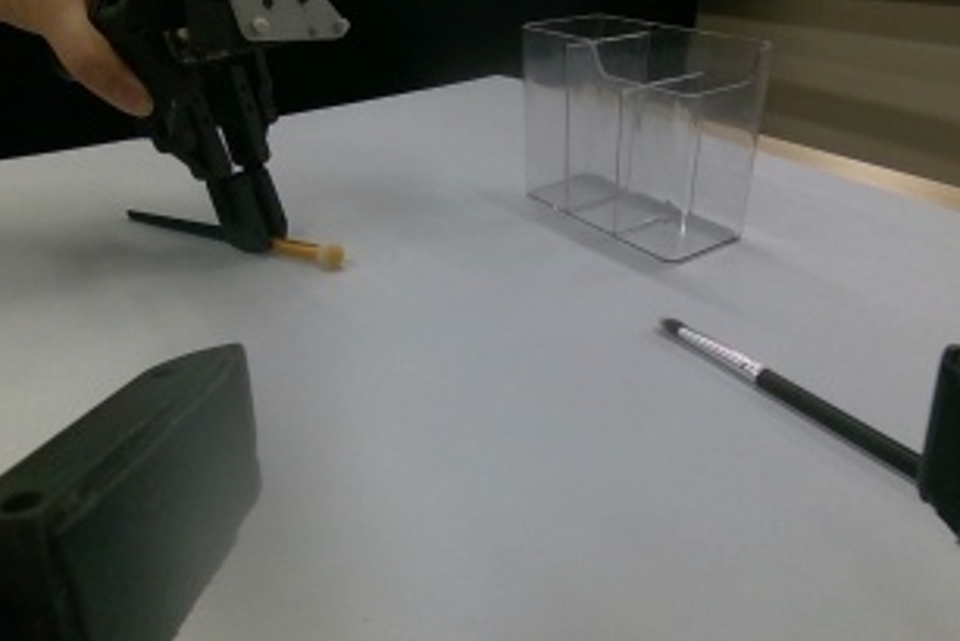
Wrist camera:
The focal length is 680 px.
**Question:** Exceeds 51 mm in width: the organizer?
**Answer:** Yes

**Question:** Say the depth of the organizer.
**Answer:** 316 mm

